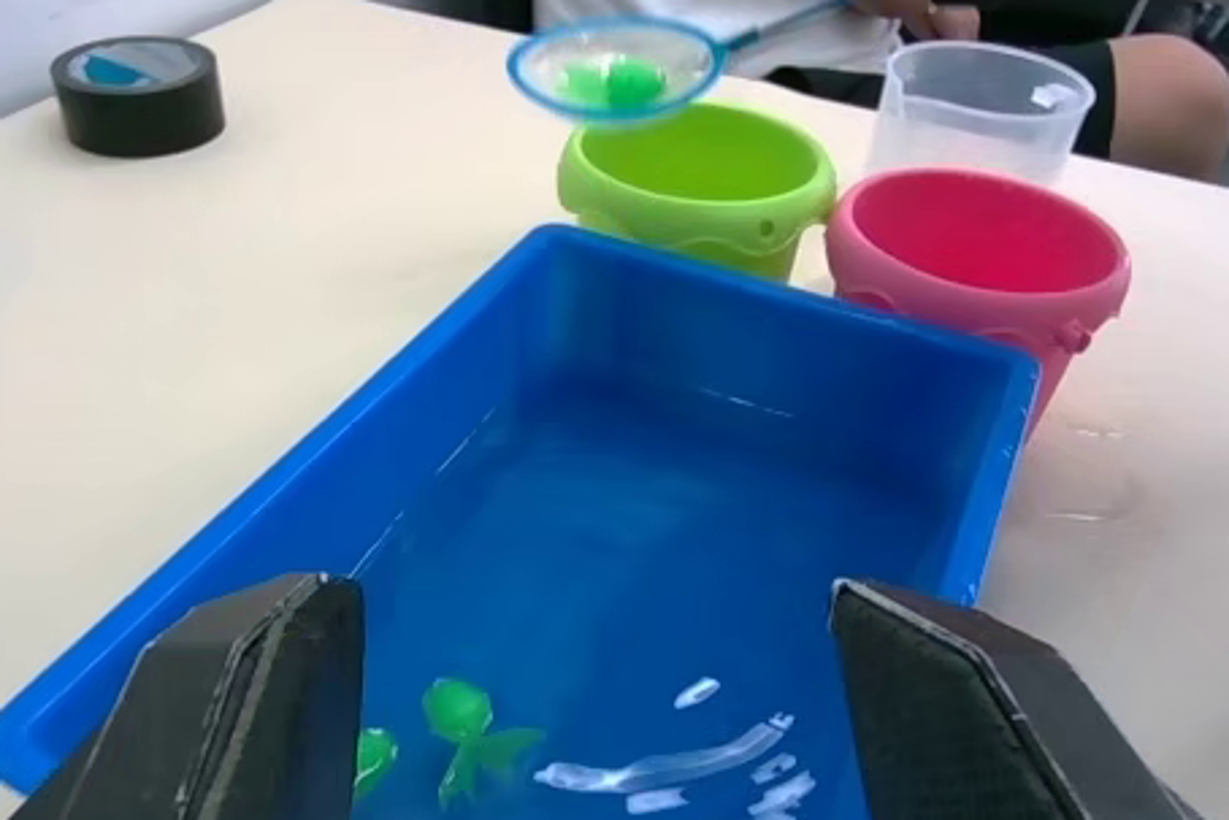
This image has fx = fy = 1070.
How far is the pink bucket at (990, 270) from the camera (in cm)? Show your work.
Real span ≈ 10.1 cm
Endpoints: (859, 184), (1092, 337)
Span in the image = √((1092 - 859)² + (337 - 184)²) = 279 px
Distance = focal length · real span / span in the image = 1070 · 10.1 / 279 = 38.7 cm
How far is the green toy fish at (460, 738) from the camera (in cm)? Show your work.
Real span ≈ 2.9 cm
Endpoints: (422, 703), (500, 775)
Span in the image = √((500 - 422)² + (775 - 703)²) = 106 px
Distance = focal length · real span / span in the image = 1070 · 2.9 / 106 = 29.3 cm
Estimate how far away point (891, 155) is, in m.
0.463
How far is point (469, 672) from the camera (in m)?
0.302
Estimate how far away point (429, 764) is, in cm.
27.8
